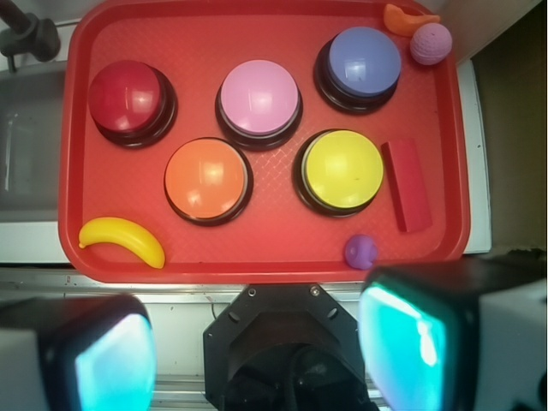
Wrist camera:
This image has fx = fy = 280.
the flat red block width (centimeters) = 3
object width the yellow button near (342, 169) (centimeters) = 7
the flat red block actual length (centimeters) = 9
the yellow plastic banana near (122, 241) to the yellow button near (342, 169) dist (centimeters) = 21
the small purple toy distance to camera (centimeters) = 26
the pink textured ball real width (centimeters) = 4
